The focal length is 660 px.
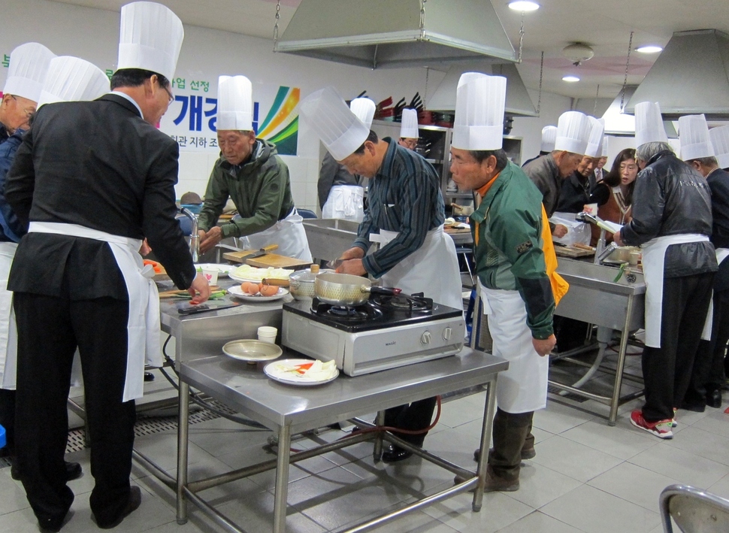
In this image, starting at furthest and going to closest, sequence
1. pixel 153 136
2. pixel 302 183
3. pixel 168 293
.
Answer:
pixel 302 183
pixel 168 293
pixel 153 136

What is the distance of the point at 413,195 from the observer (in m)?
2.62

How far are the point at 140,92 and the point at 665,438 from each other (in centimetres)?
297

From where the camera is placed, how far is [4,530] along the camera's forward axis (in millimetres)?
2154

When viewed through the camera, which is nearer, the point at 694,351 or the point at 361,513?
the point at 361,513

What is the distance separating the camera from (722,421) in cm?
371

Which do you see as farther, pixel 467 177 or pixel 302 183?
pixel 302 183

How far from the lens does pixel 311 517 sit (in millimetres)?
2391

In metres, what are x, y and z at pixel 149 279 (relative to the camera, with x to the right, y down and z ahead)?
(-0.68, 0.04, 2.11)

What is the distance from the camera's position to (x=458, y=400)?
3664mm

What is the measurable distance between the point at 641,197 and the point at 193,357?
8.08 feet

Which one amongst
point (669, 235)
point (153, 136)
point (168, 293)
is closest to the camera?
point (153, 136)

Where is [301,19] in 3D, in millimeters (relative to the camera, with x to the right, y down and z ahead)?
(-226, -892, 2387)

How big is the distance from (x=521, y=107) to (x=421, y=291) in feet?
10.4

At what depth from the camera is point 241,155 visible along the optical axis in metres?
3.40

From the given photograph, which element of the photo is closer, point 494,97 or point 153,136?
point 153,136

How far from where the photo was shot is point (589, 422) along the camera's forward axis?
11.6 ft

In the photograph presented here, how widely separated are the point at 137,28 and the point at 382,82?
5999mm

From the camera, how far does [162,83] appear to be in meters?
2.10

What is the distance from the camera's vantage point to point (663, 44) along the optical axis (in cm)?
562

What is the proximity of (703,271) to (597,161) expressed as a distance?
6.33 ft

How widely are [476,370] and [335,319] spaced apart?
0.51 metres

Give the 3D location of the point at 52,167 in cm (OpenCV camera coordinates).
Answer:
(-92, -29, 194)
